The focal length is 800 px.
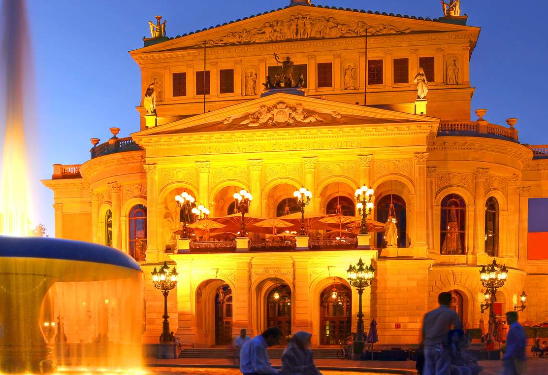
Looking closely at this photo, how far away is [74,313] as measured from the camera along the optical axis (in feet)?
151

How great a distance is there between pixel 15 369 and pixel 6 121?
17.2ft

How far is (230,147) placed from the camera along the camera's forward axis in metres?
43.2

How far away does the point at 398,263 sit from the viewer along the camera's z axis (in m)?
41.3

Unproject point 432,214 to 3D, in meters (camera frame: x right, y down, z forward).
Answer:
(8.79, 1.52, 44.90)

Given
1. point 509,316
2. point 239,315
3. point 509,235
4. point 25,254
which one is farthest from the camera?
point 509,235

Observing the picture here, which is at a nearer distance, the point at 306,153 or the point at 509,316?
the point at 509,316

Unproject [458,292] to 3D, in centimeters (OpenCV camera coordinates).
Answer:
(1028, 588, 4514)

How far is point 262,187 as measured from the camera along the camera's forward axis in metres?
43.0

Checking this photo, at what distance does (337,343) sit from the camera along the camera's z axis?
4138 cm

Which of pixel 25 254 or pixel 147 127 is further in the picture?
pixel 147 127

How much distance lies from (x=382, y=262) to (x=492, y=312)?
8.23 m

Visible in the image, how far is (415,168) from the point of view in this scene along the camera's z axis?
4206 centimetres

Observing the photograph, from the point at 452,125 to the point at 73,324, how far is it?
80.7ft

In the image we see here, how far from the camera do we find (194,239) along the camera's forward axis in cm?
4016

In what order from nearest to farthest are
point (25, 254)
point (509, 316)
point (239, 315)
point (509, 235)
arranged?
1. point (25, 254)
2. point (509, 316)
3. point (239, 315)
4. point (509, 235)

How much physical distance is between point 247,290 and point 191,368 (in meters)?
21.5

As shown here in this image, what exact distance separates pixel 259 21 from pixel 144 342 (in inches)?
806

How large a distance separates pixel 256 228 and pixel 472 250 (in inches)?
498

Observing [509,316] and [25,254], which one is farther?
[509,316]

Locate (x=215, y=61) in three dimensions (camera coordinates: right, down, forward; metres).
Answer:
(-3.59, -7.76, 49.14)

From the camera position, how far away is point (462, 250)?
4510 centimetres

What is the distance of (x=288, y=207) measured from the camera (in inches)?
1786
